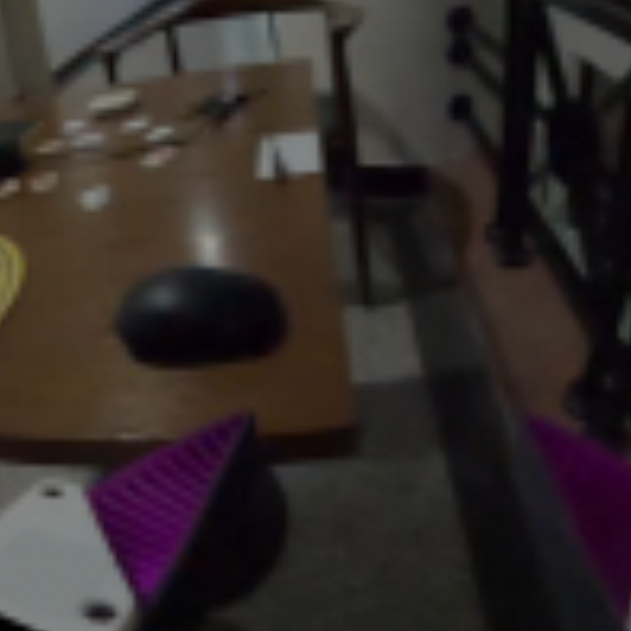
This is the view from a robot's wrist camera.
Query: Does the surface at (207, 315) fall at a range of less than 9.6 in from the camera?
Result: no
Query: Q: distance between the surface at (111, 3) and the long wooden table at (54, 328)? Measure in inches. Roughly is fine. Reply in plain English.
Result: Approximately 209 in.
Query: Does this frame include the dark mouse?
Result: yes
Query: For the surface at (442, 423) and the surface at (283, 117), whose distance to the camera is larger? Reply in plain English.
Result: The surface at (442, 423).
